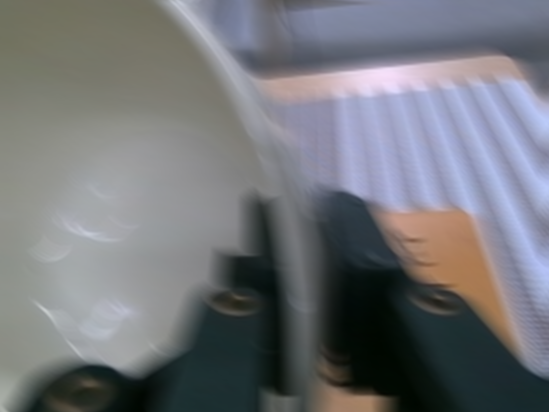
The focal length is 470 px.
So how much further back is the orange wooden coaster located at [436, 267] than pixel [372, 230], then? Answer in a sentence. Depth difference is 17.4 cm.
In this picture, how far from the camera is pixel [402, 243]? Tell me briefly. Around 27.7 cm.
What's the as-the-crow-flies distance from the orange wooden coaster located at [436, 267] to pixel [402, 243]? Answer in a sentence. I'd say 2.6 cm.
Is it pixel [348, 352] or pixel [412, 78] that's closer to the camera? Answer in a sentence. It looks like pixel [348, 352] is nearer.
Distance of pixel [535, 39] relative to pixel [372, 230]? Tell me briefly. Approximately 209.9 cm.
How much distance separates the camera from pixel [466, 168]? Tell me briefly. About 32.3 cm.
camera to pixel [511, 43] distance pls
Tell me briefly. Roughly 181.3 cm.
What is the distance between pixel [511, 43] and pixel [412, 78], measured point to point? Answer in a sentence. The distance is about 168.0 cm.
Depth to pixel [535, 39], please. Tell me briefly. About 181.3 cm from the camera.
